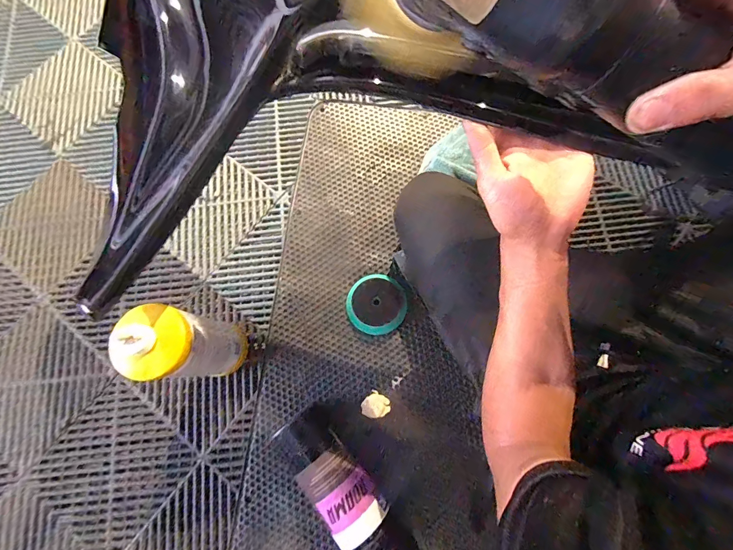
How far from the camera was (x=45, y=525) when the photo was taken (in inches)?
20.90

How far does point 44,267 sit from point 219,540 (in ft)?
1.796

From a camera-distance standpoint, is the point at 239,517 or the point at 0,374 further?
the point at 0,374

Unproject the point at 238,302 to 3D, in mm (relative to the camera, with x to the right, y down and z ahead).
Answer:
(-219, 47, 610)

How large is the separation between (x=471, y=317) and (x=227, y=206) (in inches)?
18.24

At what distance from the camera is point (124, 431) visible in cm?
56.4

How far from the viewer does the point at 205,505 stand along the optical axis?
0.533 metres

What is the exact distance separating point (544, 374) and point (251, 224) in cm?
51.5

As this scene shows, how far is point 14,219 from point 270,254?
0.484 metres

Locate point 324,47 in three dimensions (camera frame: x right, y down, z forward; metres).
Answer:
(-0.034, -0.180, 0.283)

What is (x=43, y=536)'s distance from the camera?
0.526 meters

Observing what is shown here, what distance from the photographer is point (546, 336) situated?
33.6 cm

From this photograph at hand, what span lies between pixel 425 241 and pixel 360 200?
0.512 ft

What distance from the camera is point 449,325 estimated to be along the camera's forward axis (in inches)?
22.16

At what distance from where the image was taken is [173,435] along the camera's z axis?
1.843ft

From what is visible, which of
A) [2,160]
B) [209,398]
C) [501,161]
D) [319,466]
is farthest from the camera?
[2,160]

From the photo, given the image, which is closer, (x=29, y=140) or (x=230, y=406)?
(x=230, y=406)

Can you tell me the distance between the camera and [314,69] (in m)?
0.289

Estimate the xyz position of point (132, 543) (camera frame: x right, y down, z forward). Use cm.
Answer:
(-33.8, 38.6, 51.5)

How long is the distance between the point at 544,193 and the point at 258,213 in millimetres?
485

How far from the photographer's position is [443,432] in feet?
1.748

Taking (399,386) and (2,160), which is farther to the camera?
(2,160)

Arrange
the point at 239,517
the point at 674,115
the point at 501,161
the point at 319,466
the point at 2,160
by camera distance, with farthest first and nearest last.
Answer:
1. the point at 2,160
2. the point at 239,517
3. the point at 319,466
4. the point at 501,161
5. the point at 674,115
